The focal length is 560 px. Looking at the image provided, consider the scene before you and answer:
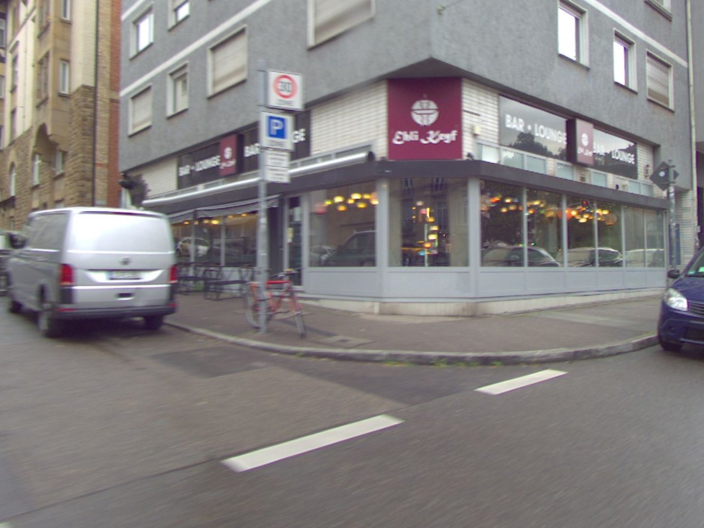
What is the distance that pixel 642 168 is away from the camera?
52.0 ft

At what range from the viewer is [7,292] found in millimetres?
10967

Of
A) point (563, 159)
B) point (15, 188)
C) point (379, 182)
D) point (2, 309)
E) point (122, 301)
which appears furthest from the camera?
point (15, 188)

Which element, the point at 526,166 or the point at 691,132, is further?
the point at 691,132

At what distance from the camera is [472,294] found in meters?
10.2

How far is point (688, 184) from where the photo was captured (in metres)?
17.6

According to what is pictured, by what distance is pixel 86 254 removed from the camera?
8.16m

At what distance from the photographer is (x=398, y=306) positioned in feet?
33.7

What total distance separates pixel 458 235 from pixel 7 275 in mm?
8788

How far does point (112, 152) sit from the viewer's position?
82.4 feet

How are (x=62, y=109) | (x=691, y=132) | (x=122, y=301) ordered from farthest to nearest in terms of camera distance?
1. (x=62, y=109)
2. (x=691, y=132)
3. (x=122, y=301)

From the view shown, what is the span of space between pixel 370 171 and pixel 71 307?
17.5ft

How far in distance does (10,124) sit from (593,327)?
38522mm

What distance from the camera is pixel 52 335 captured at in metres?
8.52

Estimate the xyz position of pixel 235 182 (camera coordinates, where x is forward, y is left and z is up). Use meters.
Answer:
(13.87, 2.91, 1.95)

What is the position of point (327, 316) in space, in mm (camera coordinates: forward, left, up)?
(9896, 427, -891)

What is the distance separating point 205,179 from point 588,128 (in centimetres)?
1030

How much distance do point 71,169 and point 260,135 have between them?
65.3 feet

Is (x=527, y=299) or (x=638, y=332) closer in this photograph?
(x=638, y=332)

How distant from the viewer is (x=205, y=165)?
52.1ft

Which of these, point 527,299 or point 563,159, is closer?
point 527,299

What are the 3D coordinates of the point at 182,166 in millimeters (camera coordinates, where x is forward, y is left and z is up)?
(17053, 5236, 2885)

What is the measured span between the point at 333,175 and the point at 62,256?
510 centimetres
